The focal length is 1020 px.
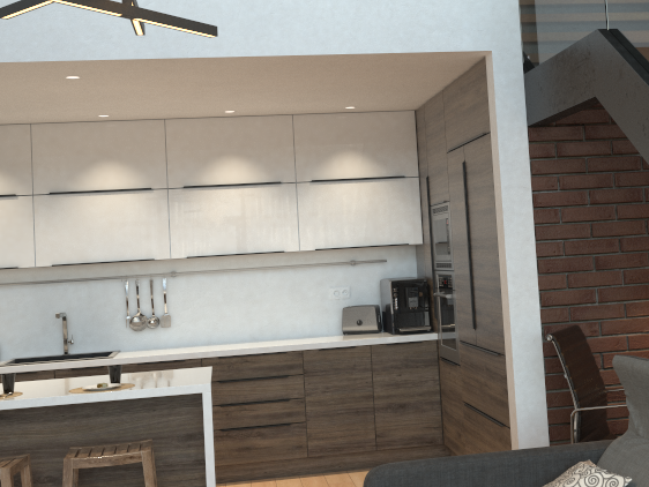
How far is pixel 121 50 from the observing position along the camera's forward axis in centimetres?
491

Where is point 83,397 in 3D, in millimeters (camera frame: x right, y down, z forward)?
(-1095, 700, 4869)

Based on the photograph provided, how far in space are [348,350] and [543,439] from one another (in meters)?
1.99

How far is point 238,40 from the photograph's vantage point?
496 cm

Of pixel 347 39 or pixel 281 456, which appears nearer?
pixel 347 39

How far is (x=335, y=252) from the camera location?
24.3 ft

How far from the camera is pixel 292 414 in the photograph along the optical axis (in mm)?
6774

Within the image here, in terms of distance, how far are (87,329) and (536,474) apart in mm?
4237

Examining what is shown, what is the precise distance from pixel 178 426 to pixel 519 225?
1940mm

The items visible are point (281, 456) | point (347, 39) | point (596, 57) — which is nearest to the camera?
point (596, 57)

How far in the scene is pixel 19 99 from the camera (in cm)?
594

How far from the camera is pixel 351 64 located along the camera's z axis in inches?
208

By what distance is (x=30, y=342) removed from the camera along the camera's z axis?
7.20 meters

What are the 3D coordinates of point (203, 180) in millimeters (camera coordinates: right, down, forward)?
(-811, -429, 7010)

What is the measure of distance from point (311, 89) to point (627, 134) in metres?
2.59

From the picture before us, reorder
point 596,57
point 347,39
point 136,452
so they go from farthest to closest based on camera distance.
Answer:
point 347,39 → point 136,452 → point 596,57

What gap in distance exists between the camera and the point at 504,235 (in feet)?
16.7

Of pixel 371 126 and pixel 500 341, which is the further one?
pixel 371 126

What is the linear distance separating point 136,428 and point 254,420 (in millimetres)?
1717

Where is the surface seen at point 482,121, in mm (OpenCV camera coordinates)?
(837, -646, 5370)

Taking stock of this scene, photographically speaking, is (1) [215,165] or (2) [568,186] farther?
(1) [215,165]

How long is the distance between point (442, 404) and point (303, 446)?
37.4 inches

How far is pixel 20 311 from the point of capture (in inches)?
283
